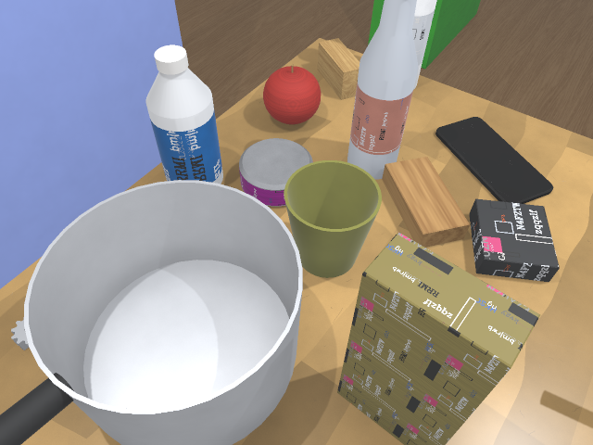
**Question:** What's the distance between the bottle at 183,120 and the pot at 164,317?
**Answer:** 0.192 meters

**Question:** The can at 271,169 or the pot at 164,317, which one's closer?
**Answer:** The pot

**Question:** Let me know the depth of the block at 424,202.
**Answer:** 0.533 meters

